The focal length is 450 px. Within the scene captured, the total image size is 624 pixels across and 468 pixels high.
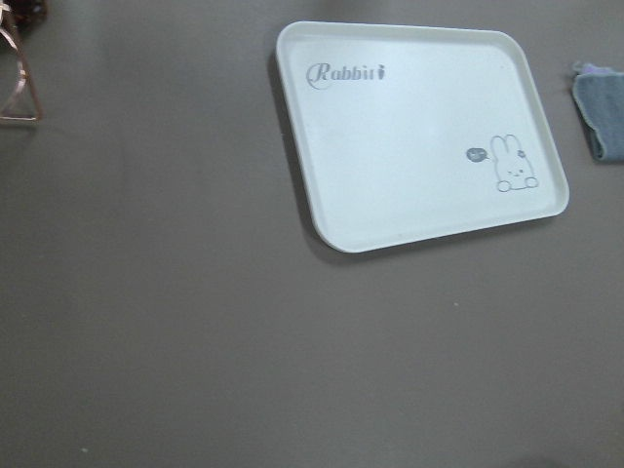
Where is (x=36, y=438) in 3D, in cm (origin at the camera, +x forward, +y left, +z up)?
(27.6, 16.9, -12.4)

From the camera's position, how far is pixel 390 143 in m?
0.433

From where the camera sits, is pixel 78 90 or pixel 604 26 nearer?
pixel 78 90

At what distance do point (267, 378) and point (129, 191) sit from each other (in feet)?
0.563

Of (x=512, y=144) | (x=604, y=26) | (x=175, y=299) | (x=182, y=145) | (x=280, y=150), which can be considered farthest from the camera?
(x=604, y=26)

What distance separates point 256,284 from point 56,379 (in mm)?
146

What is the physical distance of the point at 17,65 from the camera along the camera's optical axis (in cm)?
32.6

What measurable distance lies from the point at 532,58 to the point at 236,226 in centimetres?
43.3

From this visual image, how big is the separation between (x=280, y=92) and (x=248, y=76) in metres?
0.031

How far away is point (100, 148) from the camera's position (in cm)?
33.3

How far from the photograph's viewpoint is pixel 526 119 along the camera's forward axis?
514mm

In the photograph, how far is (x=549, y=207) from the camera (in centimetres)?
49.0

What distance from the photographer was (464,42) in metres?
0.506

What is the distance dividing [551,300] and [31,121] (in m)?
0.486

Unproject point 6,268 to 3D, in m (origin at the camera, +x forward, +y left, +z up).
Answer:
(0.293, 0.198, -0.021)

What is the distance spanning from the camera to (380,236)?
403mm

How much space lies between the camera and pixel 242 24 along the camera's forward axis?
40.6 cm

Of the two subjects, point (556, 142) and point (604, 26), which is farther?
point (604, 26)

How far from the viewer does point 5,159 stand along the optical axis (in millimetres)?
308

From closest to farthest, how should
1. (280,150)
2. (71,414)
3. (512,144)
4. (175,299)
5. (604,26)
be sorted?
1. (71,414)
2. (175,299)
3. (280,150)
4. (512,144)
5. (604,26)

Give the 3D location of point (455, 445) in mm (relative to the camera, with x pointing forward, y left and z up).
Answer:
(380, -120, -175)

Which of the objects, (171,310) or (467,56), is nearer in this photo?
(171,310)

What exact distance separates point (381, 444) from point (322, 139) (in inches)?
10.18
